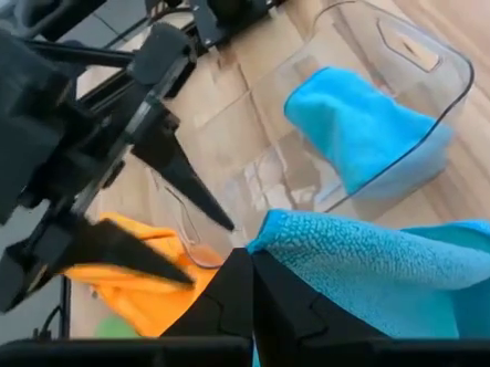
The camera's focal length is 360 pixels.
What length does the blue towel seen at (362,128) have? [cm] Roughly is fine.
It's about 16 cm long.

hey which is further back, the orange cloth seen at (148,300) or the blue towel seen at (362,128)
The orange cloth is further.

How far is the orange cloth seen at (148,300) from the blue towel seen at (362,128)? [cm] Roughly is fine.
~29 cm

